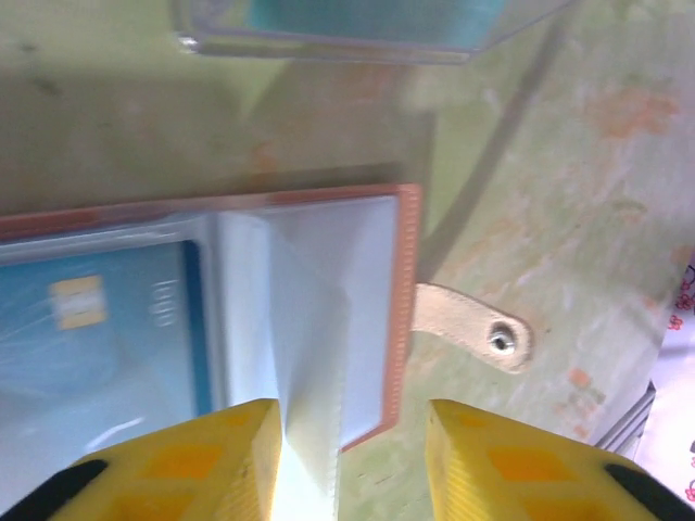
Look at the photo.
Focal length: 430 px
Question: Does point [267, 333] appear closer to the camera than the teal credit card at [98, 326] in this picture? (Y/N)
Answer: N

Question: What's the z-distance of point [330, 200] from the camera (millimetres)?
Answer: That's 131 millimetres.

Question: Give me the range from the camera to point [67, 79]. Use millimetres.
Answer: It's 87 millimetres away.

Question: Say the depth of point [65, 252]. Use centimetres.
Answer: About 8.5 centimetres from the camera.

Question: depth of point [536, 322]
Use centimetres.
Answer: Somewhere near 27.1 centimetres.

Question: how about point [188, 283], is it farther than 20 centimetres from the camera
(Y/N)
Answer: N

